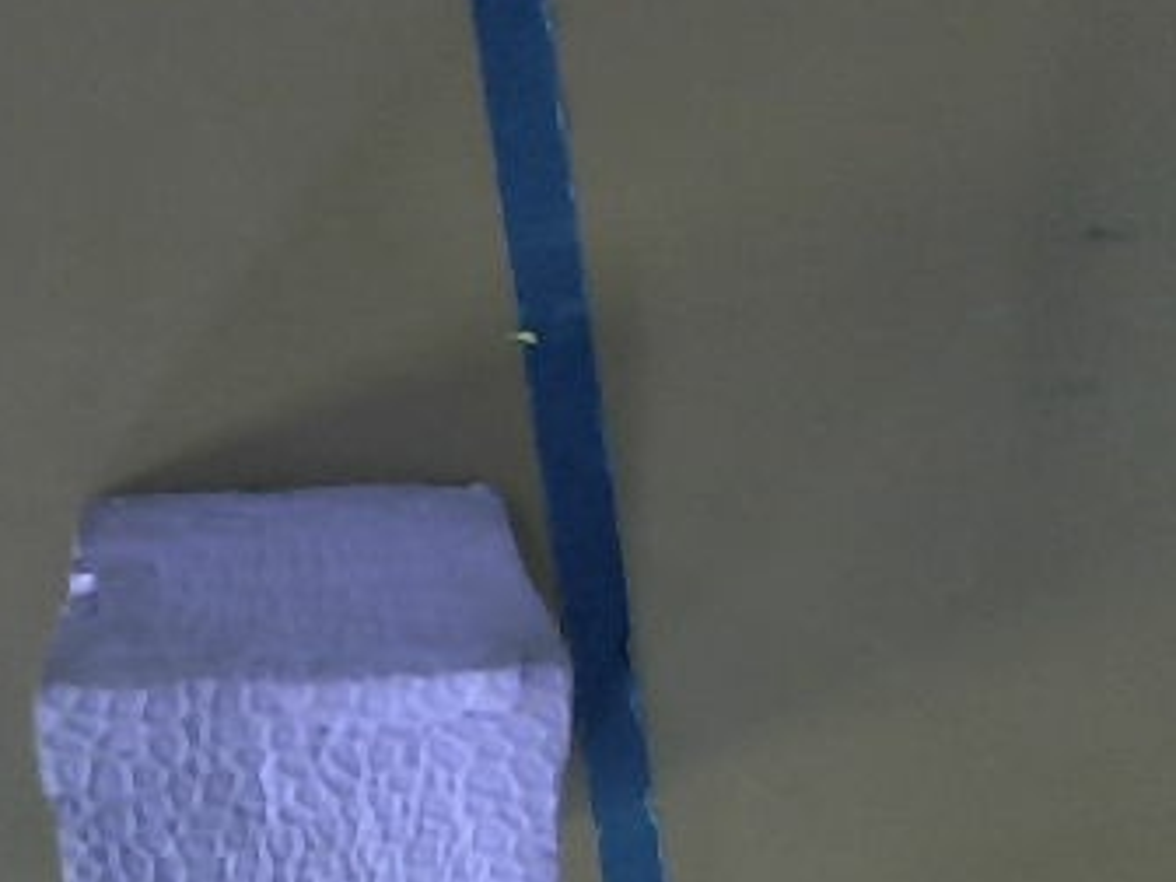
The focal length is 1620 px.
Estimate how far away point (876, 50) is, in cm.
21.5
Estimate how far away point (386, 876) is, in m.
0.180
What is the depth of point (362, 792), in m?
0.176
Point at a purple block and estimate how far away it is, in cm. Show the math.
Pixel: (306, 820)
Edges: (53, 821), (560, 800)
Span in the image = √((560 - 53)² + (821 - 800)²) = 507 px
Actual span ≈ 5.5 cm
Depth = focal length × actual span / span in the image = 1620 × 5.5 / 507 = 17.6 cm
